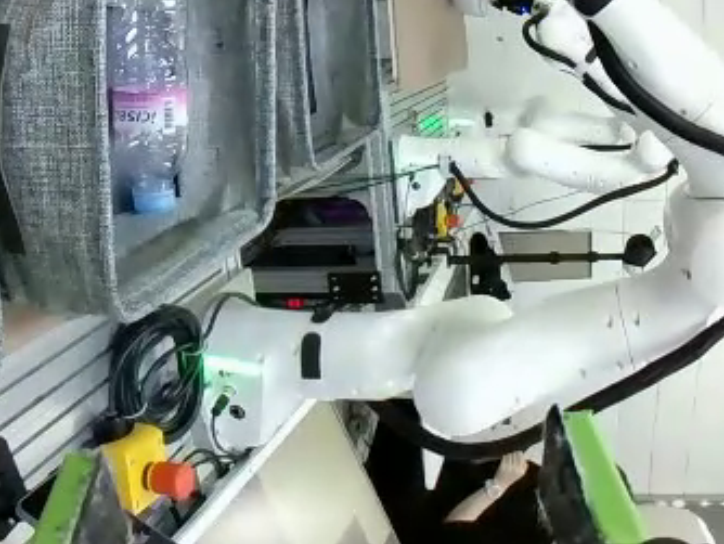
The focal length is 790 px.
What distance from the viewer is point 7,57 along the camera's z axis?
372 mm

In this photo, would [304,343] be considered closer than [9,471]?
No

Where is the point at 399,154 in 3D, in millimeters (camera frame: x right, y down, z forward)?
(103, -311, 2071)

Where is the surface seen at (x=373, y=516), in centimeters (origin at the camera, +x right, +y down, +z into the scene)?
(2.4, 42.2, 130.9)

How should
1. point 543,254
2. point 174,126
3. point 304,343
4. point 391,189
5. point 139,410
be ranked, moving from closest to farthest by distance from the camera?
point 174,126 < point 139,410 < point 304,343 < point 391,189 < point 543,254

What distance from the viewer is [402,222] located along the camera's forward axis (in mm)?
2048

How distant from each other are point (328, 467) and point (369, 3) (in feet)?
2.27

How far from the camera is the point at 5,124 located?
38.5cm

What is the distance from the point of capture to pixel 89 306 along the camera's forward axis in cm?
42.2

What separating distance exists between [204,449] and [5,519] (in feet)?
1.17

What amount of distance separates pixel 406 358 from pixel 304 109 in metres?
0.35

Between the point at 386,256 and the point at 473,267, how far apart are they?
73.5cm

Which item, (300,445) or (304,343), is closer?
(304,343)

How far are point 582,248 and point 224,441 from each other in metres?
2.18

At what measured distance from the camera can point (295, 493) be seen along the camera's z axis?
1098mm

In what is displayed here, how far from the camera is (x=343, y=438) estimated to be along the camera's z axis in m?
1.27

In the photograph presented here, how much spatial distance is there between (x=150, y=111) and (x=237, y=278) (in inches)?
22.41

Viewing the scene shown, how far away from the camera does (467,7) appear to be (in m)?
2.79

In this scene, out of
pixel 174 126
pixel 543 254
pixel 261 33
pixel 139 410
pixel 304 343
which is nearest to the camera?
pixel 174 126

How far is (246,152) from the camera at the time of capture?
67.9 centimetres

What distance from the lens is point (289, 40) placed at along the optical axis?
0.73 m

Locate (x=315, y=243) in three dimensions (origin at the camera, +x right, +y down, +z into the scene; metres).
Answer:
(-0.160, -0.097, 2.706)

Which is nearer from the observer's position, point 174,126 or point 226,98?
point 174,126
